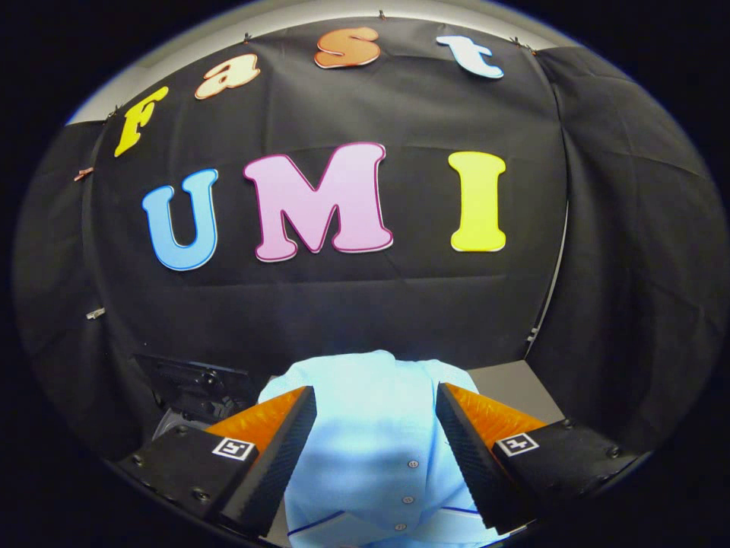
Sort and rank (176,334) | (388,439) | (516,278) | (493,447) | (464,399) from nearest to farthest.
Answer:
(493,447), (464,399), (388,439), (516,278), (176,334)

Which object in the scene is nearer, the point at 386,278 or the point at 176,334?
the point at 386,278

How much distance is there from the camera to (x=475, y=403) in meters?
0.103

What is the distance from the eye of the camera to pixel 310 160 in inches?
21.13

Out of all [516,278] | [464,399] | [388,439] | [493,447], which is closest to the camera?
[493,447]

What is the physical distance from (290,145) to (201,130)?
1.077 feet

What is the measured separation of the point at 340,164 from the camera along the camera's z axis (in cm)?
54.0

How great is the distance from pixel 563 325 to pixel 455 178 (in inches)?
24.03

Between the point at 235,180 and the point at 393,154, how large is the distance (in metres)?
0.408

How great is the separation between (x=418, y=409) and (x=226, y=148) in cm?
76.1

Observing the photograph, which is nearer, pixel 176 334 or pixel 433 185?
pixel 433 185

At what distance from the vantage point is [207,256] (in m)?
0.610

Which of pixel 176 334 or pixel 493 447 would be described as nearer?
pixel 493 447

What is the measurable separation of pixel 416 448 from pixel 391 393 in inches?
2.96

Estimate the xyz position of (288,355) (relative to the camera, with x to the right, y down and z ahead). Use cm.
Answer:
(-23.6, 28.2, 69.7)

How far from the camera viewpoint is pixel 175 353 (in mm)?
713

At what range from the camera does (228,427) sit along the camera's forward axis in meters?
0.080

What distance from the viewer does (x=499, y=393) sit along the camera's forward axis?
1.976 feet

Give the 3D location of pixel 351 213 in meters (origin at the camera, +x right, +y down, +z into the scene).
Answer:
(-0.032, -0.165, 0.577)

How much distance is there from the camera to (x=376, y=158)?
53.5cm

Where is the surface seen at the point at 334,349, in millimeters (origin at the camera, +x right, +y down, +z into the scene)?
(-91, 250, 686)

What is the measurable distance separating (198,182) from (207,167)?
5.5 centimetres

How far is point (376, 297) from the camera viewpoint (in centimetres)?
63.8
